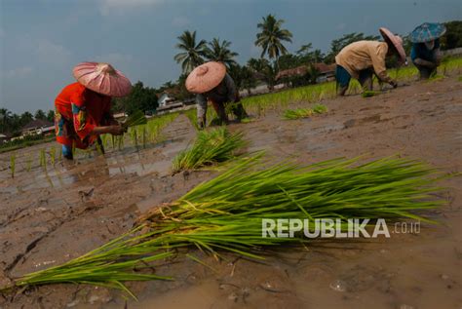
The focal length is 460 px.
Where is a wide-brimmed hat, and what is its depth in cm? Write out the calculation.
Position in the image: (102, 79)
Endpoints: (74, 68), (131, 90)
Size in the image = sqrt((131 - 74)^2 + (90 - 68)^2) = 61 px
Physical size: about 47.0 cm
Depth = focal length * physical size / size in the image = 460 * 47.0 / 61 = 354.4 cm
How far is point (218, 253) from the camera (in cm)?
178.3
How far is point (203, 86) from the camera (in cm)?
464.2
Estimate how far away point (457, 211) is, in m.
1.822
